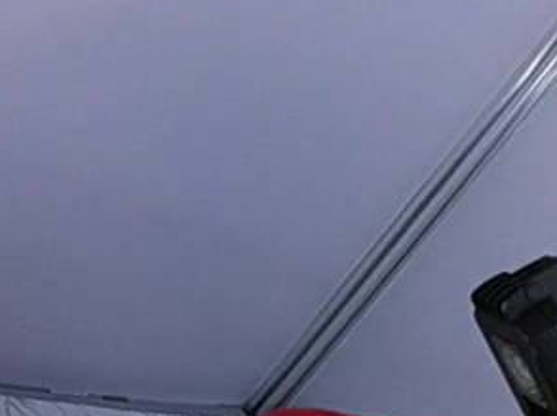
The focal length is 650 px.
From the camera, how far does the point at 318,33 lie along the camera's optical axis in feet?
1.675

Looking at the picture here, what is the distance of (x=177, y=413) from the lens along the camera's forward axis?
65.2 centimetres

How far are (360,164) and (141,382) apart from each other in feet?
1.019

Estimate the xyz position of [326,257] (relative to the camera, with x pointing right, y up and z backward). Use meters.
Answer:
(0.051, -0.053, -0.690)

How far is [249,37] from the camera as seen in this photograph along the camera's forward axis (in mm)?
478

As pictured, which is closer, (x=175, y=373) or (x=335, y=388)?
(x=175, y=373)

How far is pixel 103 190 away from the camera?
482 millimetres

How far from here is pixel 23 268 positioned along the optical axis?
478 mm

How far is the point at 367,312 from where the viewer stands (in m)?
0.744

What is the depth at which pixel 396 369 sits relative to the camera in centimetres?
69.7

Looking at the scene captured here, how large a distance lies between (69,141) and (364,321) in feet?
1.408

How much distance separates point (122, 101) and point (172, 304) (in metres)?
0.221

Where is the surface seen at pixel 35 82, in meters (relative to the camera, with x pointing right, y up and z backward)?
(-0.160, 0.083, -0.402)

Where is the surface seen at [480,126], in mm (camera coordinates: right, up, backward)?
(223, 93, -696)

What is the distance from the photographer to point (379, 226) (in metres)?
0.712

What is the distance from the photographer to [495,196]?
688mm

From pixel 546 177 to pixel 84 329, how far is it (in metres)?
0.493

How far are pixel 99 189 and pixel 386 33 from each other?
276mm

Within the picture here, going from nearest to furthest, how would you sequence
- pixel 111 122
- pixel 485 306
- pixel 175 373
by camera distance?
pixel 485 306 < pixel 111 122 < pixel 175 373

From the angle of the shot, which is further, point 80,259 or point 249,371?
point 249,371

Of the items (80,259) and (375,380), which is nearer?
(80,259)

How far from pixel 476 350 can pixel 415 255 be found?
0.445ft

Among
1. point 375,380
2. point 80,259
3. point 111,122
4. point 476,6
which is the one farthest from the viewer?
point 375,380
